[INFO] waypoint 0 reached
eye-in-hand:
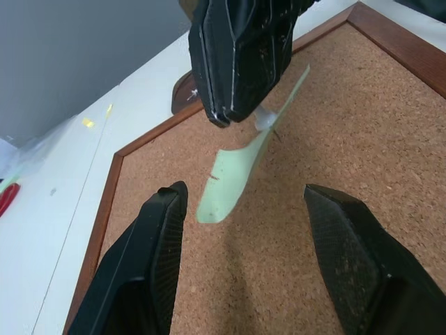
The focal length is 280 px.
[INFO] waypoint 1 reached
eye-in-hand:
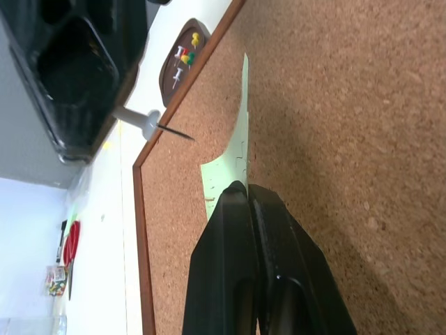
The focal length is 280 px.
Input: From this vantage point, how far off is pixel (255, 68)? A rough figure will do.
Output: roughly 184 mm
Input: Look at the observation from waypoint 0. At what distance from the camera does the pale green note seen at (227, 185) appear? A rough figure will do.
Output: roughly 191 mm
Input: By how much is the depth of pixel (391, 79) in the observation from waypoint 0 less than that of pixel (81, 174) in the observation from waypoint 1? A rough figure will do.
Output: 548 mm
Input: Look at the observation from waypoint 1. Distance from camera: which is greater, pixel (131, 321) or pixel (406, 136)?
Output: pixel (131, 321)
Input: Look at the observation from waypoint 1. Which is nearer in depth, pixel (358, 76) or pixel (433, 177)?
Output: pixel (433, 177)
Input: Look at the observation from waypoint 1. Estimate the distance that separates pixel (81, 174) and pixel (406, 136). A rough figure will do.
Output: roughly 753 mm
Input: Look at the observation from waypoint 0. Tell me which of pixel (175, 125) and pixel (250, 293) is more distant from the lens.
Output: pixel (175, 125)
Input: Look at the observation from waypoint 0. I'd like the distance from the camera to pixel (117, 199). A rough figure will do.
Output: roughly 267 mm
